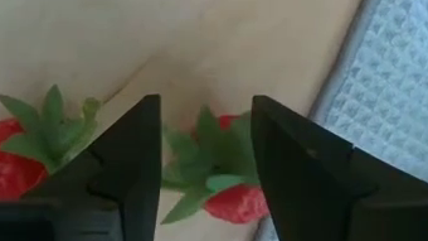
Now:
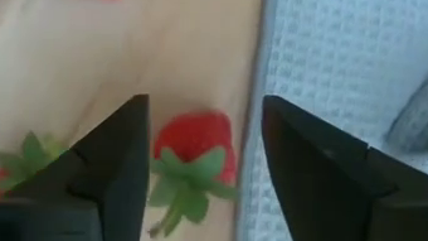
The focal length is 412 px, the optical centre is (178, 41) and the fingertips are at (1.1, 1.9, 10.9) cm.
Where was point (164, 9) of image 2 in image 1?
out of view
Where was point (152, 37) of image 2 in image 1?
[225, 23]
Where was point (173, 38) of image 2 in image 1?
[245, 32]
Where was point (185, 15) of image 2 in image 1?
[269, 10]
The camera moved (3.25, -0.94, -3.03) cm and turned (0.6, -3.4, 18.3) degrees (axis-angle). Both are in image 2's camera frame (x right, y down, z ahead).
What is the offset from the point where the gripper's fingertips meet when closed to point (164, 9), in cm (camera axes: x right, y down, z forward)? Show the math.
In image 1: out of view, so can't triangulate
Estimated depth ≈ 17.1 cm
Right of the camera = (x - centre x) * depth / focal length = (164 - 178) * 17.1 / 412 = -0.6 cm
Down from the camera = (y - centre y) * depth / focal length = (9 - 41) * 17.1 / 412 = -1.3 cm
Offset = (right, down, depth) - fingertips = (-0.6, -1.3, 17.1) - (1.1, 1.9, 10.9) = (-1.7, -3.2, 6.2) cm
Is that point where the fingertips would close? no
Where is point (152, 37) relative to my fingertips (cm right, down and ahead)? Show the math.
In image 1: (225, 23)
Lens distortion: small
Corrected for the turn = (225, 23) rotated by (-0.6, 3.4, -18.3) degrees = (242, 9)
Parallax in x = 242 - 152 = 90 px
Pixels from centre = 242 - 178 = 64 px
Depth = (focal length * move right - pixels from centre * move ahead) / parallax = (412 * 3.25 - 64 * (-3.03)) / 90 = (1339 - (-193.92)) / 90 = 1532.92 / 90 = 17.0 cm
Right of the camera = (x - centre x) * depth / focal length = (152 - 178) * 17.0 / 412 = -1.1 cm
Down from the camera = (y - centre y) * depth / focal length = (37 - 41) * 17.0 / 412 = -0.2 cm
Offset = (right, down, depth) - fingertips = (-1.1, -0.2, 17.0) - (1.1, 1.9, 10.9) = (-2.2, -2.1, 6.1) cm
Is that point where the fingertips would close? no
